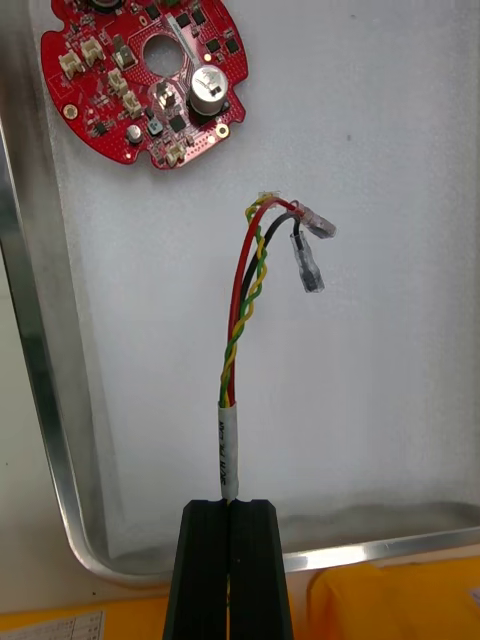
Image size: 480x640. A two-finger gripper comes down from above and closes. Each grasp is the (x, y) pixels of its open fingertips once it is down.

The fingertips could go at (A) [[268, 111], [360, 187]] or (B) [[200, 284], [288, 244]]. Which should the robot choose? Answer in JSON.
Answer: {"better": "B", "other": "misses"}

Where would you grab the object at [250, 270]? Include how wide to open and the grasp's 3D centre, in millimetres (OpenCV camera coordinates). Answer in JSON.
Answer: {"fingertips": [[217, 236], [280, 277]], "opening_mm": 32, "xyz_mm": [8, -26, 168]}

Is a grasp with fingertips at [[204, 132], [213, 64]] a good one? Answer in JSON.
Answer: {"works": true}

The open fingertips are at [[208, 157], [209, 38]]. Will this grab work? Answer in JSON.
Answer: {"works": true}

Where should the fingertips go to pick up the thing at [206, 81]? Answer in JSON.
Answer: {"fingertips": [[166, 84], [246, 112]]}

